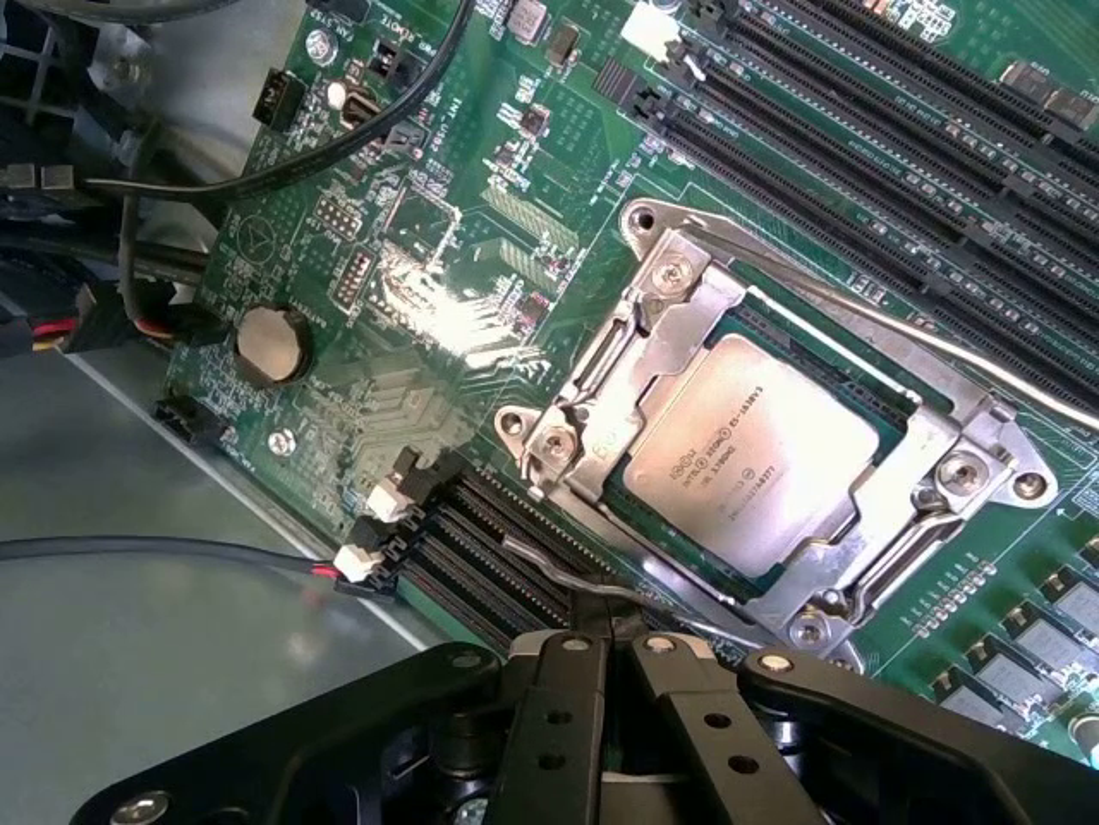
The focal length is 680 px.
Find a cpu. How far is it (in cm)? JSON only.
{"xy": [747, 454], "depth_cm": 14.1}
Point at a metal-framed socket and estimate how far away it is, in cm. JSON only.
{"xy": [593, 372], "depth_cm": 15.0}
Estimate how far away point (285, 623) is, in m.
0.164
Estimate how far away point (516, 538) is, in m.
0.170
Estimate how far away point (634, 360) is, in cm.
14.6
